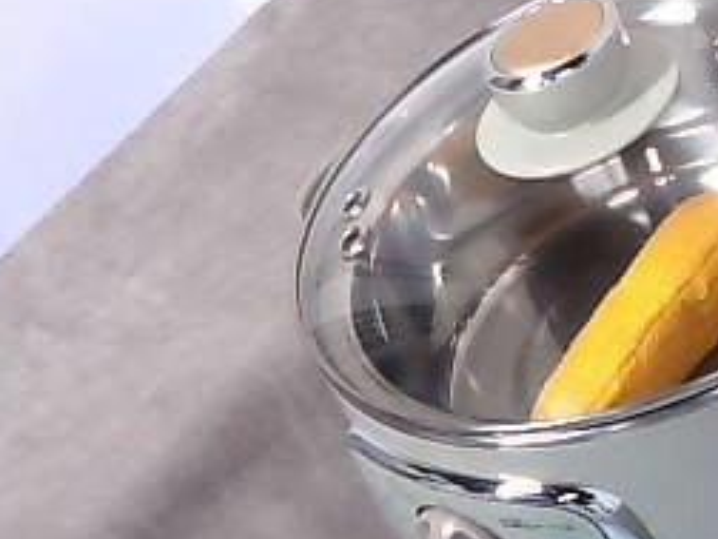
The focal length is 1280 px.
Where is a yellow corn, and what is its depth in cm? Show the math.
Pixel: (662, 309)
Opposite edges: (618, 280), (702, 358)
Size in the image = √((702 − 618)² + (358 − 280)²) = 115 px
Physical size ≈ 4.2 cm
Distance from the camera = focal length × physical size / size in the image = 1280 × 4.2 / 115 = 46.7 cm
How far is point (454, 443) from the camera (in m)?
0.407
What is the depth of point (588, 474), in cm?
38.9
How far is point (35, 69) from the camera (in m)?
1.601
